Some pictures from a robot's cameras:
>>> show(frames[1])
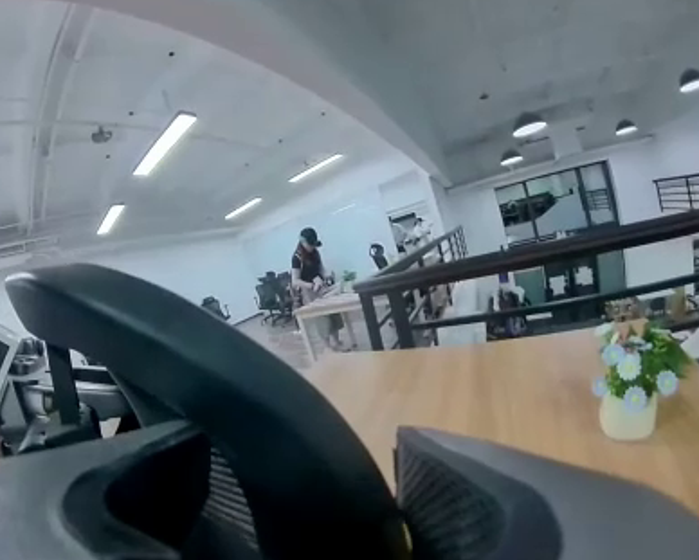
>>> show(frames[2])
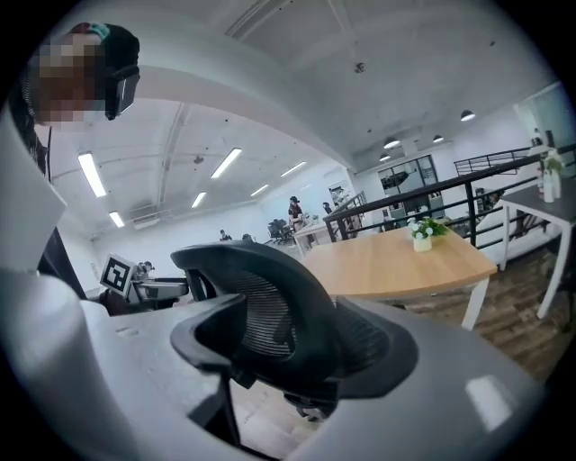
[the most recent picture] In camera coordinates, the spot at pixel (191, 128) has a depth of two hundred sixty-two centimetres.
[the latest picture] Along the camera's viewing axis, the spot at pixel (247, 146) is four hundred forty-nine centimetres out.
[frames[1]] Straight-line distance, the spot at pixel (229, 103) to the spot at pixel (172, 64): one hundred thirty-four centimetres.
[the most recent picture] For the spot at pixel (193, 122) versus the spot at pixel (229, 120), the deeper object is the spot at pixel (229, 120).
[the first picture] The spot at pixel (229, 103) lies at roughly three hundred ninety-one centimetres from the camera.
